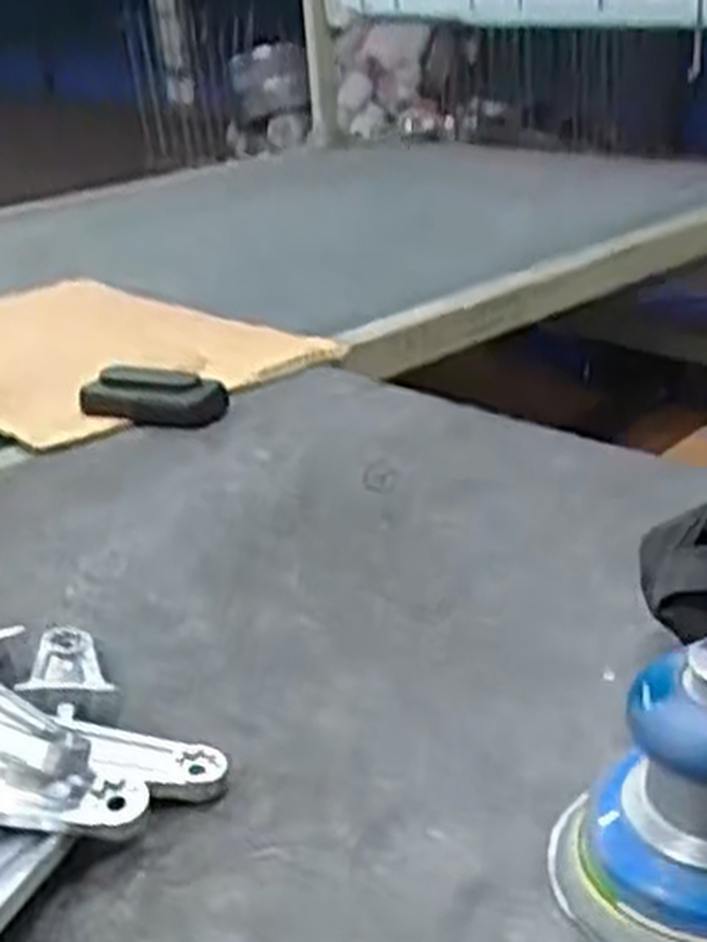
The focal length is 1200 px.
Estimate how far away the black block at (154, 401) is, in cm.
88.6
